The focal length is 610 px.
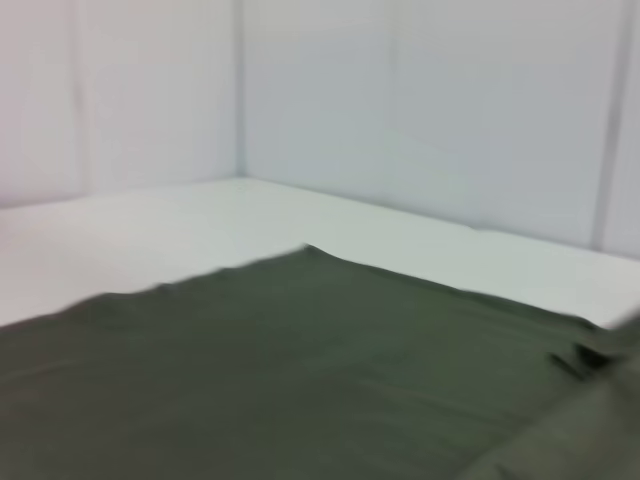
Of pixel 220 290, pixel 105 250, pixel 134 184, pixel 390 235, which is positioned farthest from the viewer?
pixel 134 184

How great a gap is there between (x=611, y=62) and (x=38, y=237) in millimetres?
826

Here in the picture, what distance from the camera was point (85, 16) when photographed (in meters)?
1.02

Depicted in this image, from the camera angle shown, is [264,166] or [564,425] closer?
[564,425]

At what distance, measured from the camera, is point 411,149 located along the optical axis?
1092 millimetres

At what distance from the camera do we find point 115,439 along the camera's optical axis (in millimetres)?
395

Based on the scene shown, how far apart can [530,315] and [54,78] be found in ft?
2.68

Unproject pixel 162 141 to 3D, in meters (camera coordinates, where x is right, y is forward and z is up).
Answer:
(-0.296, 1.196, 0.201)

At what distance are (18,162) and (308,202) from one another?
49.3cm

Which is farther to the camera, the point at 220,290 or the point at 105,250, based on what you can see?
the point at 105,250

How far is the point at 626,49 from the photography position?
84.1cm

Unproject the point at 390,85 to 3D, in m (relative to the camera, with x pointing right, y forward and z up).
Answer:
(0.137, 1.090, 0.283)

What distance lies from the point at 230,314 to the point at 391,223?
47.0 cm

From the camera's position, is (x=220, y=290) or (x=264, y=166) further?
(x=264, y=166)

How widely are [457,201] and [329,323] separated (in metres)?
0.54

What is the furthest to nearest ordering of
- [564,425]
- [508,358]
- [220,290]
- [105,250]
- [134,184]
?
[134,184] > [105,250] > [220,290] > [508,358] > [564,425]

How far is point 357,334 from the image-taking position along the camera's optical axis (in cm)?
56.6

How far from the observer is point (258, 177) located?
136.2cm

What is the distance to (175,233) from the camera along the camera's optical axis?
0.89m

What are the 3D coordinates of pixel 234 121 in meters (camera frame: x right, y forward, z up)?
(-0.176, 1.354, 0.272)

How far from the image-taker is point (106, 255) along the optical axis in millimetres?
775

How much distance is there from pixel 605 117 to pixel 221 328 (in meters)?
0.64

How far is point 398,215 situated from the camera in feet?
3.52
